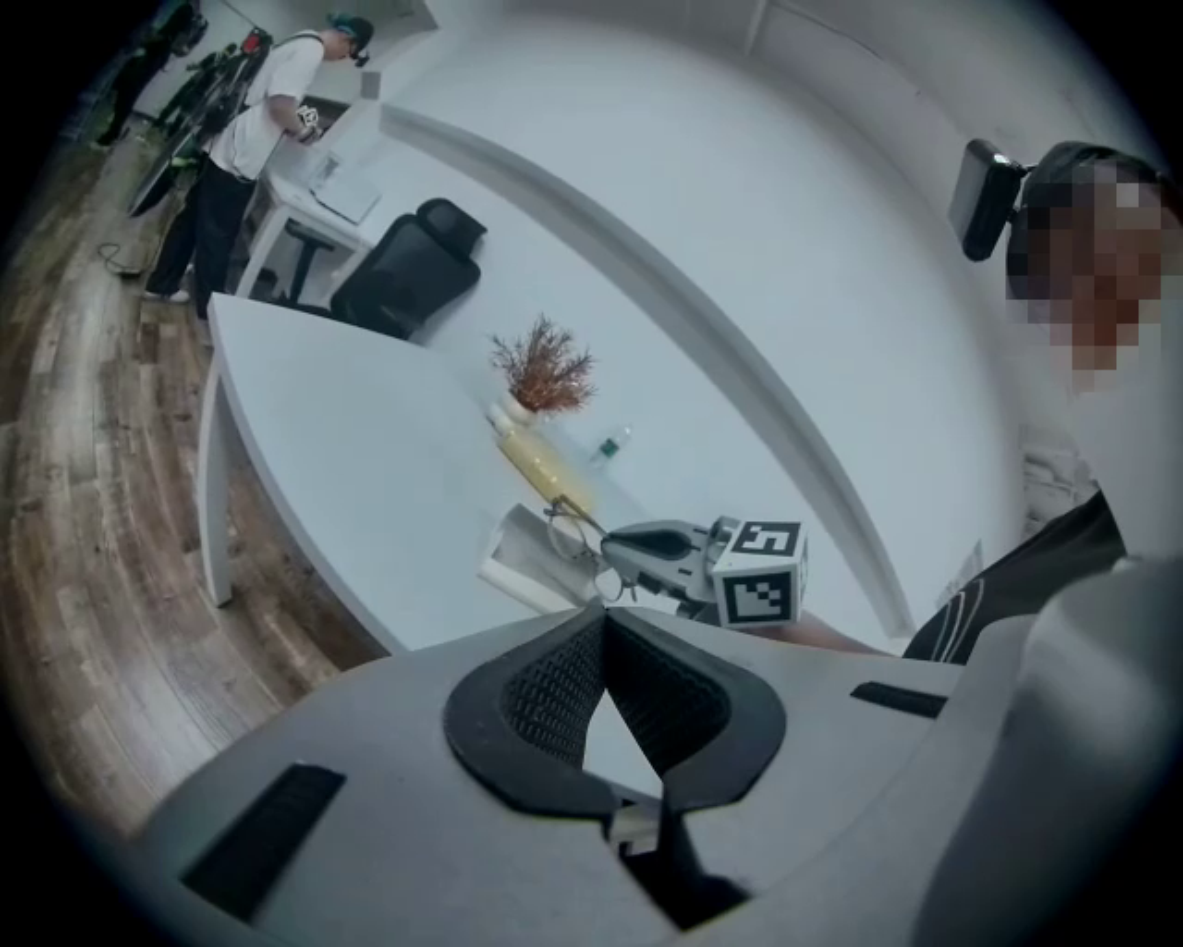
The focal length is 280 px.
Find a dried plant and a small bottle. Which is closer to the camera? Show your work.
Dried plant: at (548, 380), depth ≈ 54.8 cm
Small bottle: at (618, 442), depth ≈ 108.1 cm
Depths: 54.8 < 108.1
Closer: dried plant
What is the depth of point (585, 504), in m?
0.537
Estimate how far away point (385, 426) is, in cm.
30.8
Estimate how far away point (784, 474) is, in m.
1.077
